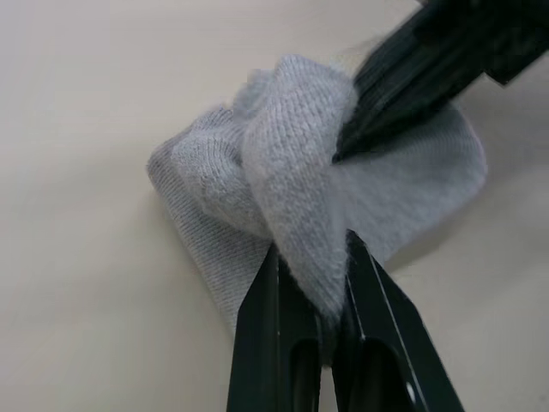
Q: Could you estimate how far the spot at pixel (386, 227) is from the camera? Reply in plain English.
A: Relative to the camera, the spot at pixel (386, 227) sits at a depth of 11.3 centimeters.
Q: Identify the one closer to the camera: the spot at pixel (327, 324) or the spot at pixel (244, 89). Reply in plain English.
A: From the camera's viewpoint, the closer of the spot at pixel (327, 324) and the spot at pixel (244, 89) is the spot at pixel (327, 324).
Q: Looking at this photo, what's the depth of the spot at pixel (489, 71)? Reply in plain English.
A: In camera coordinates, the spot at pixel (489, 71) has a depth of 11.5 centimeters.
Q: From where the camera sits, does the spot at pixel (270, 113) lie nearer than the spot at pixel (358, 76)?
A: yes
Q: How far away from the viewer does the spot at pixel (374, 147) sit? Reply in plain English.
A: Relative to the camera, the spot at pixel (374, 147) sits at a depth of 11.8 centimeters.
